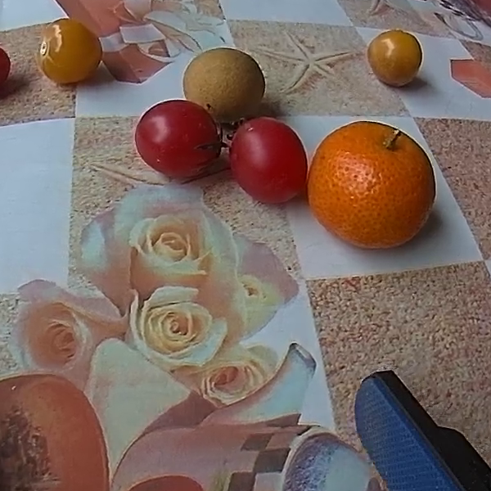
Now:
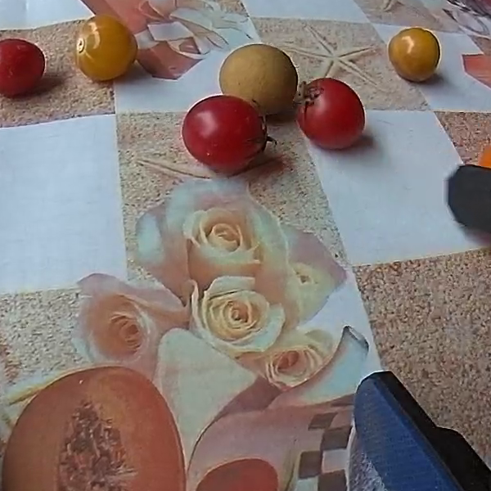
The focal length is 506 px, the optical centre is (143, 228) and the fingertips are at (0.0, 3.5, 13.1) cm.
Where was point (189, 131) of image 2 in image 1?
[141, 137]
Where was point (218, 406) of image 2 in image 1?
[148, 420]
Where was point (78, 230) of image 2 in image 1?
[25, 235]
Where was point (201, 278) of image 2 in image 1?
[143, 288]
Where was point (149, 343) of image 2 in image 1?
[83, 352]
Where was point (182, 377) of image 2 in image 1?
[113, 389]
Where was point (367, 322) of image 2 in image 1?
[317, 340]
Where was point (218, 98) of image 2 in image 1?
[173, 103]
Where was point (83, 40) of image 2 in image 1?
[46, 43]
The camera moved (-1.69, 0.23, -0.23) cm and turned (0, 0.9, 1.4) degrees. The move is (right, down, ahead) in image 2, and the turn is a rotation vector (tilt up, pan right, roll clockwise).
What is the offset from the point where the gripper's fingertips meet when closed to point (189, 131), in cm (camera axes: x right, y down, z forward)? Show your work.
Match in image 1: (141, 137)
Lens distortion: small
With the camera's turn undone = (141, 137) rotated by (0, -0.9, -1.4) degrees = (131, 137)
Parallax in x = 131 − 189 = -58 px
Pixels from centre = 131 − 143 = -12 px
Depth = (focal length × move right − pixels from centre × move ahead) / parallax = (506 × (-1.69) − (-12) × (-0.23)) / (-58) = (-855.14 − 2.76) / (-58) = -857.9 / (-58) = 14.8 cm
Right of the camera = (x − centre x) × depth / focal length = (189 − 143) × 14.8 / 506 = 1.3 cm
Down from the camera = (y − centre y) × depth / focal length = (131 − 228) × 14.8 / 506 = -2.8 cm
Offset = (right, down, depth) − fingertips = (1.3, -2.8, 14.8) − (0.0, 3.5, 13.1) = (1.3, -6.3, 1.7) cm
Would the fingertips close on that exact spot? no
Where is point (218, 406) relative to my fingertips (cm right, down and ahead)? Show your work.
Match in image 1: (148, 420)
Lens distortion: significant, but it mostly cancels in the depth
With the camera's turn undone = (148, 420) rotated by (0, -0.9, -1.4) degrees = (145, 420)
Parallax in x = 145 − 218 = -73 px
Pixels from centre = 145 − 143 = 2 px
Depth = (focal length × move right − pixels from centre × move ahead) / parallax = (506 × (-1.69) − 2 × (-0.23)) / (-73) = (-855.14 − (-0.46)) / (-73) = -854.68 / (-73) = 11.7 cm
Right of the camera ≈ 1.8 cm
Down from the camera ≈ 4.3 cm
Offset = (right, down, depth) − fingertips = (1.8, 4.3, 11.7) − (0.0, 3.5, 13.1) = (1.8, 0.8, -1.4) cm
Would the fingertips close on that exact spot? yes
